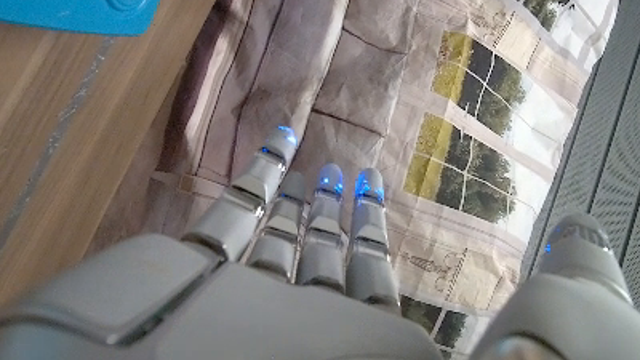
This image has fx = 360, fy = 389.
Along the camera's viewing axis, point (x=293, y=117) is 67.8 cm out.
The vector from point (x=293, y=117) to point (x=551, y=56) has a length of 68.2 cm.
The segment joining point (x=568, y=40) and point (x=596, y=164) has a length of 99.4 cm.
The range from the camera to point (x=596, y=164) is 154.9 cm.
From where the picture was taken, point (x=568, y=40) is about 86.2 cm away.
